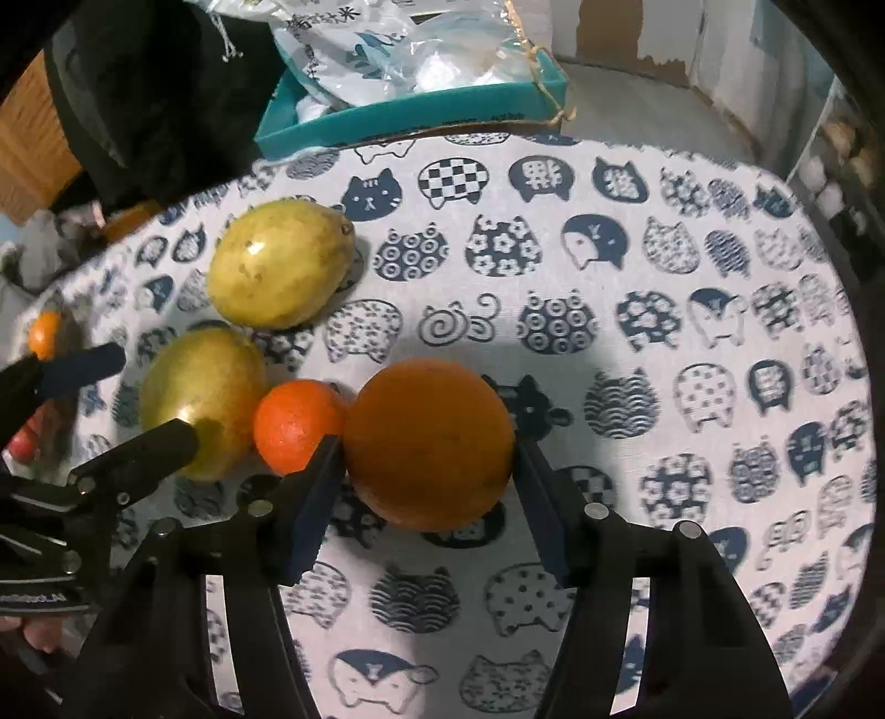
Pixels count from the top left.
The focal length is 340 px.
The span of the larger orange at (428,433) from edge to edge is 6 centimeters.
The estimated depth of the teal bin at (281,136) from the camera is 29 centimeters.
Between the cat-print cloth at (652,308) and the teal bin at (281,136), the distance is 38 centimeters.
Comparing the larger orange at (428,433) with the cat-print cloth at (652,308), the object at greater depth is the cat-print cloth.
